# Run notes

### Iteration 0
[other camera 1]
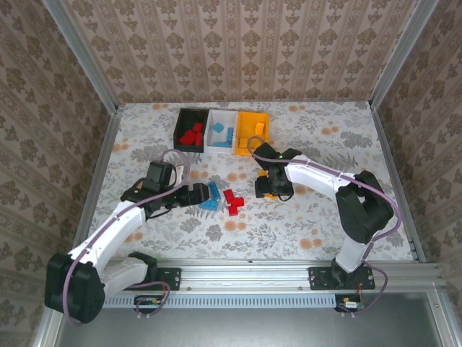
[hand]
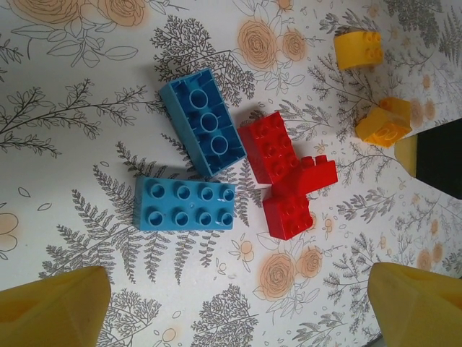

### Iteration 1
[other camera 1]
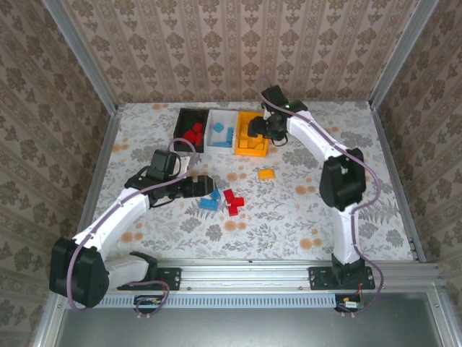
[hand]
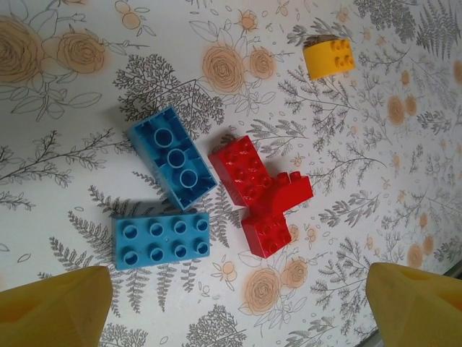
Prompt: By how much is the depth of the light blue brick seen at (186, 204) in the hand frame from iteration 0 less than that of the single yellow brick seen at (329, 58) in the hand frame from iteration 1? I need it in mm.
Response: 100

